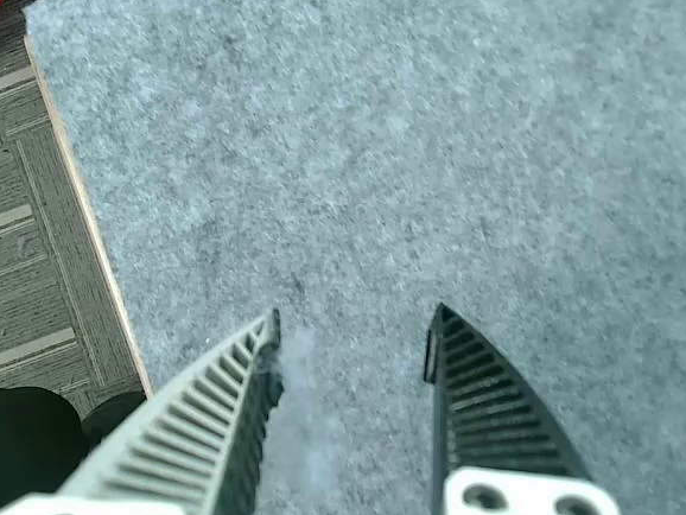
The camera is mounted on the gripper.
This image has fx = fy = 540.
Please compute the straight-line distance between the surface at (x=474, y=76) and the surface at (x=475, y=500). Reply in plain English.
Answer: Best guess: 199 mm.
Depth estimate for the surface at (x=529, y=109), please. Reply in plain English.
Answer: The depth is 237 mm.
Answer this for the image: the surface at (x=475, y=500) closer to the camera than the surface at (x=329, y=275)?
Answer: Yes.
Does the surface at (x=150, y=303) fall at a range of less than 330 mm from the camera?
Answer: Yes.
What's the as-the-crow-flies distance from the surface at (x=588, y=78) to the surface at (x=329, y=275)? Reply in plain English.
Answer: About 139 mm, straight-line.
